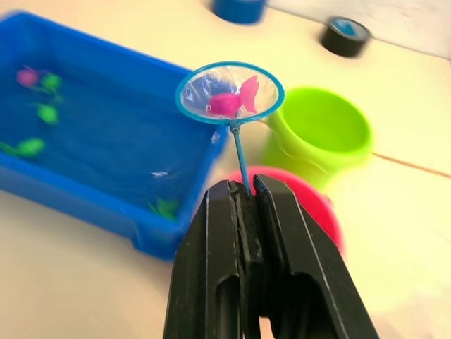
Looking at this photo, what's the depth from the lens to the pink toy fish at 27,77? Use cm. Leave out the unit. 32.9
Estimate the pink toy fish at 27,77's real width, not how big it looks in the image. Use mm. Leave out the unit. 25
